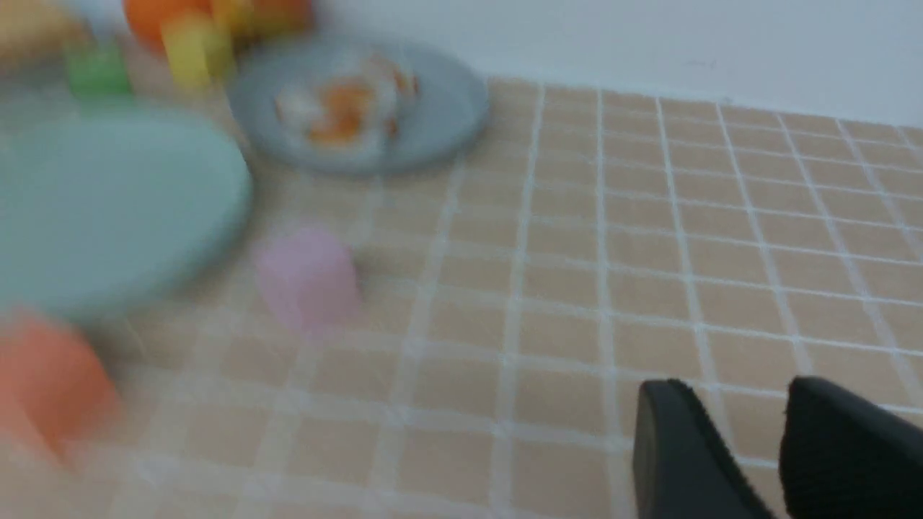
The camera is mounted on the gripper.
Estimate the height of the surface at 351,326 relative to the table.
Approx. 0.0 cm
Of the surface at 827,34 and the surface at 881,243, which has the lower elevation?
The surface at 881,243
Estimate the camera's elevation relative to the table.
Approx. 23.8 cm
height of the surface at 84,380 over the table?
Approx. 1.5 cm
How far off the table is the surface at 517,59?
Approx. 1.9 cm
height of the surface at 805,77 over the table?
Approx. 2.9 cm
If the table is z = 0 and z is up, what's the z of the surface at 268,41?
Approx. 3.5 cm
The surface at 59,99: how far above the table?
Approx. 1.5 cm
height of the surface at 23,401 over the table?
Approx. 2.7 cm
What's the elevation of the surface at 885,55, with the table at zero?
Approx. 5.4 cm
